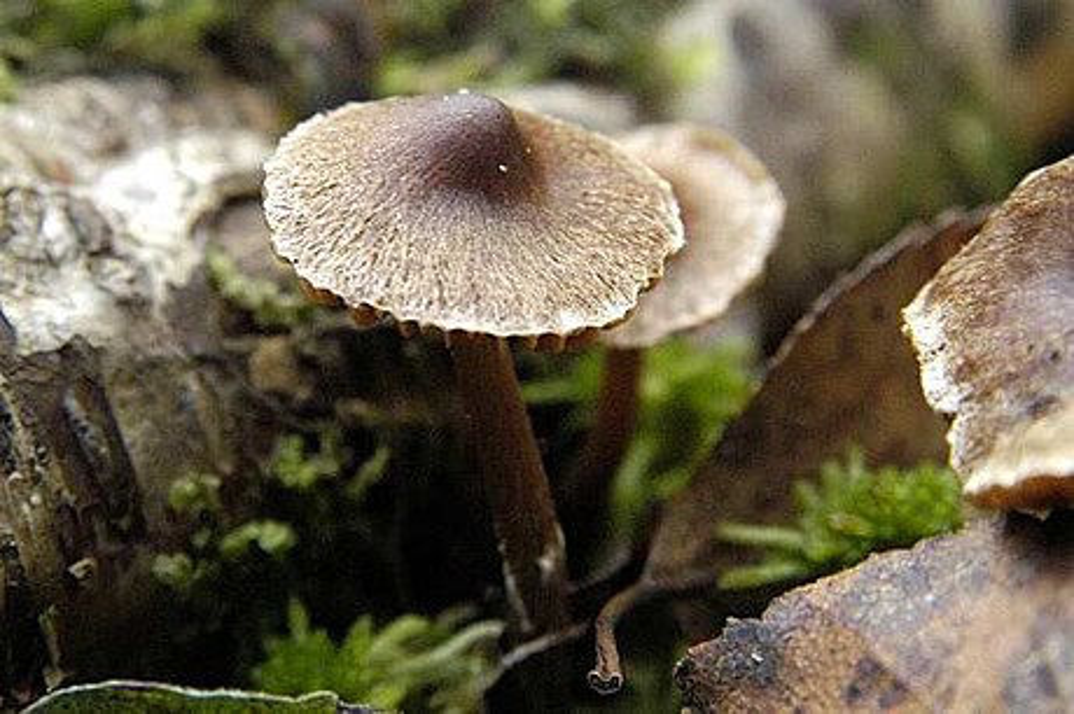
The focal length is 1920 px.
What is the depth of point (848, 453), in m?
0.163
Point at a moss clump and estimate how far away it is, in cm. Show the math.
Pixel: (848, 521)
Edge pixels: (720, 579), (956, 481)
Apparent size = √((956 - 720)² + (579 - 481)²) = 256 px
Real size ≈ 2.0 cm
Depth = focal length × real size / apparent size = 1920 × 2.0 / 256 = 15.0 cm
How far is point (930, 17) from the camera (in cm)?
21.4
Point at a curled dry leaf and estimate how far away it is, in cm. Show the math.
Pixel: (806, 418)
Edge pixels: (591, 684), (979, 213)
Apparent size = √((979 - 591)² + (684 - 213)²) = 610 px
Real size ≈ 5.2 cm
Depth = focal length × real size / apparent size = 1920 × 5.2 / 610 = 16.4 cm
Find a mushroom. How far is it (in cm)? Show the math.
Pixel: (475, 267)
Edge pixels: (405, 99), (563, 621)
Apparent size = √((563 - 405)² + (621 - 99)²) = 545 px
Real size ≈ 3.9 cm
Depth = focal length × real size / apparent size = 1920 × 3.9 / 545 = 13.7 cm
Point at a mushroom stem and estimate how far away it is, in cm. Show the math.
Pixel: (514, 486)
Edge pixels: (477, 337), (547, 633)
Apparent size = √((547 - 477)² + (633 - 337)²) = 304 px
Real size ≈ 2.3 cm
Depth = focal length × real size / apparent size = 1920 × 2.3 / 304 = 14.5 cm
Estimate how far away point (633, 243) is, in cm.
13.8
